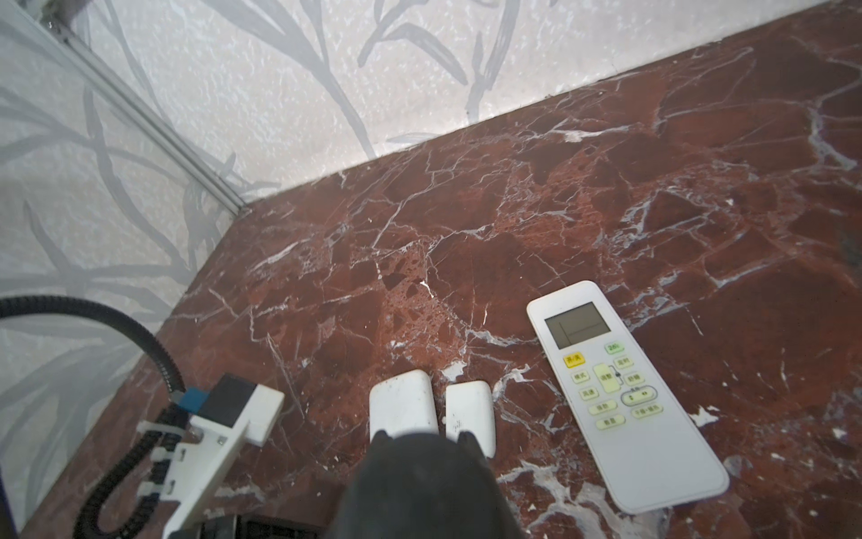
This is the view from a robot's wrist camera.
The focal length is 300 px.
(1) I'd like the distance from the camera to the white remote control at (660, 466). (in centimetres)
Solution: 15.9
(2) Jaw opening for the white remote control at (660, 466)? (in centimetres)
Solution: 5.5
